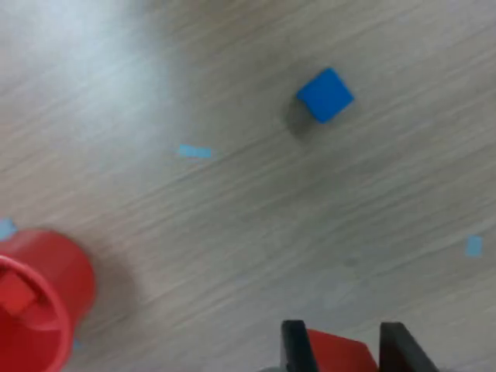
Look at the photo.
The real-world width of the blue cube located at (326, 96) is close to 1.0 inches.
The blue cube located at (326, 96) sits 11.7 inches from the camera.
The straight-line distance between the blue cube located at (326, 96) and the red cup located at (47, 275) is 7.9 inches.
